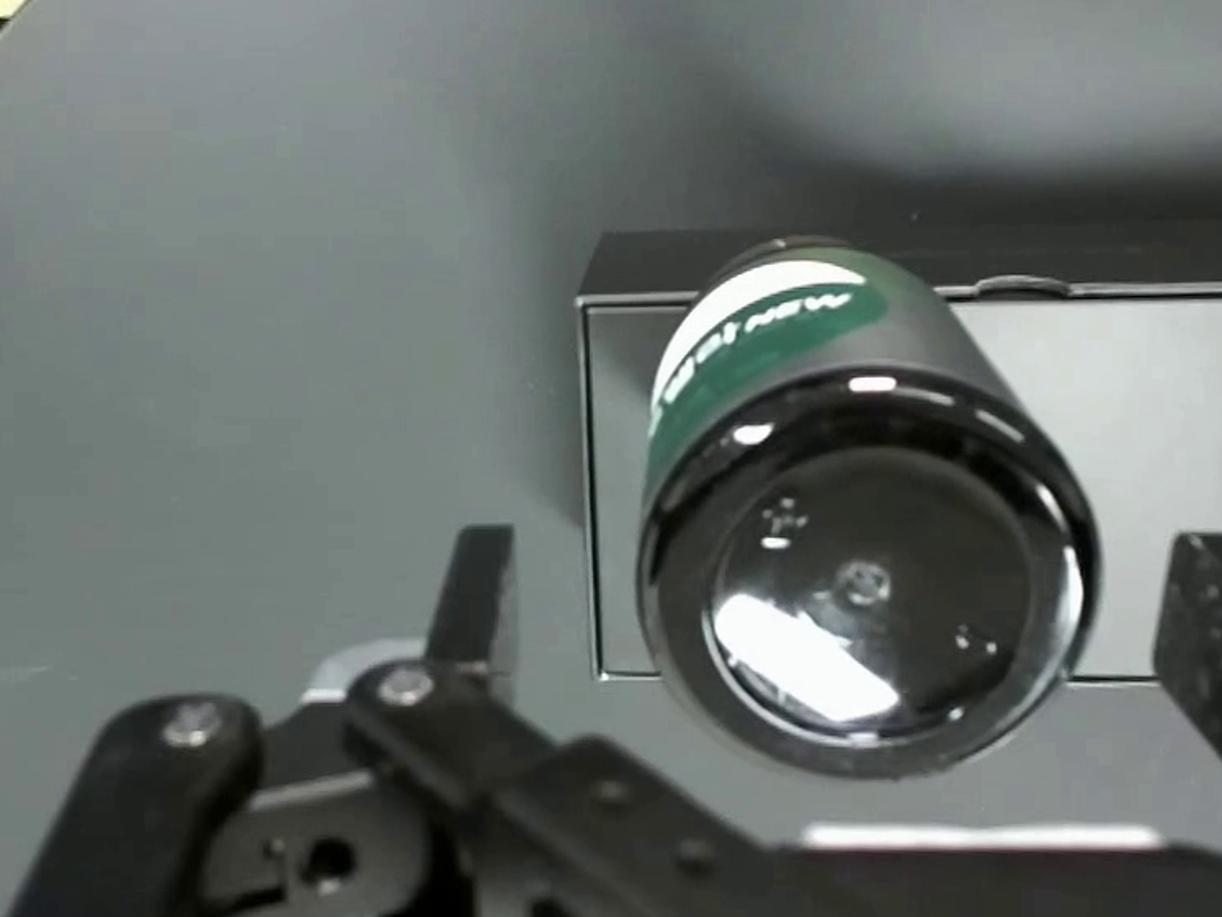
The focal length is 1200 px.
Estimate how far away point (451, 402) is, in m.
0.36
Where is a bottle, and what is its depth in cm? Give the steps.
Location: (866, 540)
Endpoints: (657, 657), (1010, 391)
Size in pixels = √((1010 − 657)² + (657 − 391)²) = 442 px
Physical size ≈ 6.0 cm
Depth = focal length × physical size / size in pixels = 1200 × 6.0 / 442 = 16.3 cm
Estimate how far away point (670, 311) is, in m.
0.27
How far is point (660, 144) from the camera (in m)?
0.33
